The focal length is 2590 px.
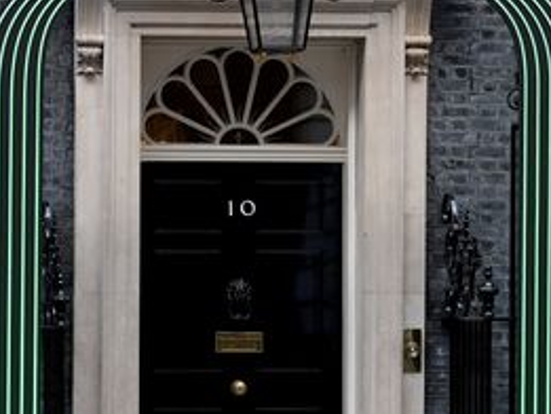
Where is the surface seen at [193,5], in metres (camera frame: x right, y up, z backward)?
(-0.41, 1.02, -13.06)

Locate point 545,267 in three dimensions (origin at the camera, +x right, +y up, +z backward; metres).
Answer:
(1.24, -0.28, -11.88)

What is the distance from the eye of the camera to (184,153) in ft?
43.8

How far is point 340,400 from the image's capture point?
13.5 m

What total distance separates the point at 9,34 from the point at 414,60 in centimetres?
255

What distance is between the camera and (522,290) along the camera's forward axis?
39.1 ft

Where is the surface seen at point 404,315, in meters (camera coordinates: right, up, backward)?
(0.65, -0.55, -13.19)

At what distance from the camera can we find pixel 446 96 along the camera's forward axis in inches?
525

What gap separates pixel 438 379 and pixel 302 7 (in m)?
2.72

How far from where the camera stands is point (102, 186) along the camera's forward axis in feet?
42.5

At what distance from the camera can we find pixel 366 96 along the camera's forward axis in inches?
519

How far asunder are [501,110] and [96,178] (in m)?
2.14

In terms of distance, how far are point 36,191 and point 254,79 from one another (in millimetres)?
2333

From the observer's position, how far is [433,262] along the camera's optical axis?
43.8 feet

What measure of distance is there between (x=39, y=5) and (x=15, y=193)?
2.77ft

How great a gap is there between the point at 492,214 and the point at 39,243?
280 cm

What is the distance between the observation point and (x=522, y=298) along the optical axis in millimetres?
11917

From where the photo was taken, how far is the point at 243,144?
13.5 metres
